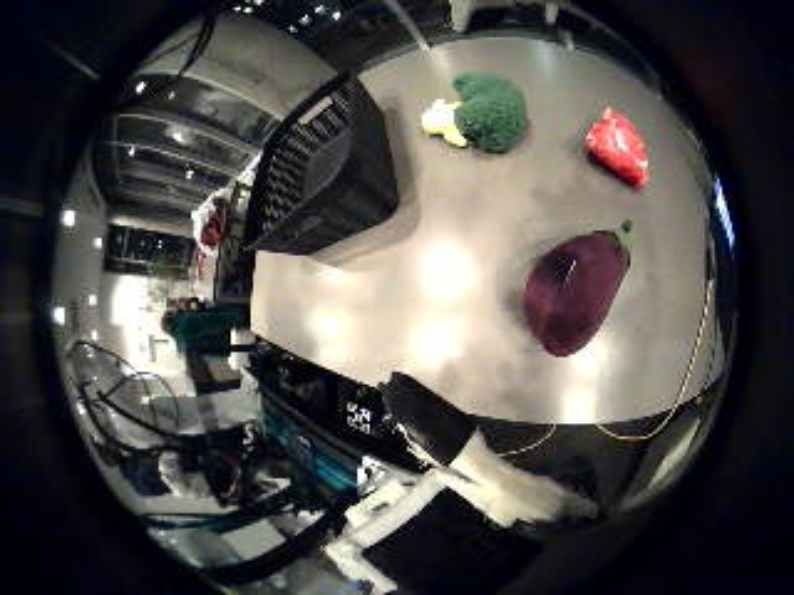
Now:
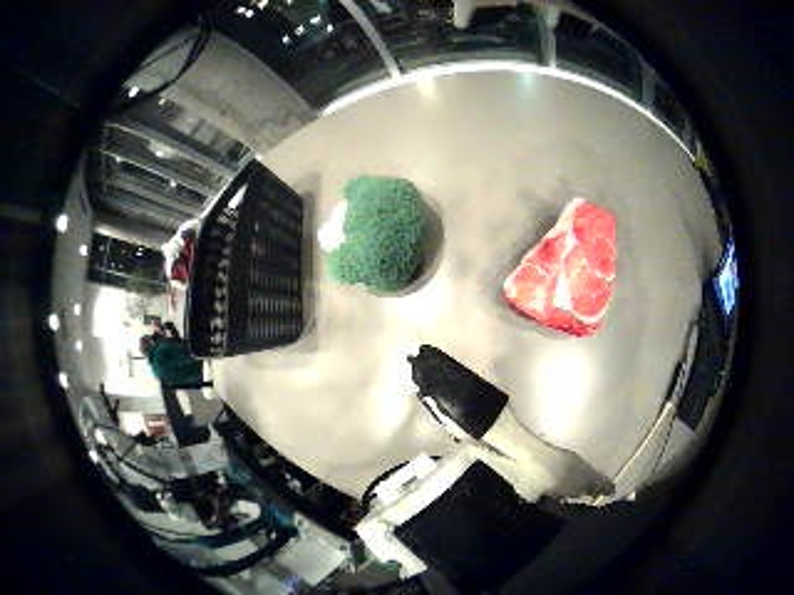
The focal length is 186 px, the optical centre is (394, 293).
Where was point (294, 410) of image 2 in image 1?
[378, 300]
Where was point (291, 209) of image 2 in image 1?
[378, 114]
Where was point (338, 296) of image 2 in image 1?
[441, 167]
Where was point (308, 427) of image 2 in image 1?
[400, 315]
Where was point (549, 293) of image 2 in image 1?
[610, 141]
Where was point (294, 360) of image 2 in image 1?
[384, 239]
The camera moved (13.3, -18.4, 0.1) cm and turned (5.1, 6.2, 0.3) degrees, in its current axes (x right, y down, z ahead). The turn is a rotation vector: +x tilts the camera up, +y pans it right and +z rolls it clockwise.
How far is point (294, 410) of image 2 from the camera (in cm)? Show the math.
Match in image 1: (378, 300)
Lens distortion: too large to triangulate
Depth by eye: about 28.9 cm
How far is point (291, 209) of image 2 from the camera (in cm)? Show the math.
Match in image 1: (378, 114)
Lens distortion: too large to triangulate
Depth by eye: about 31.6 cm
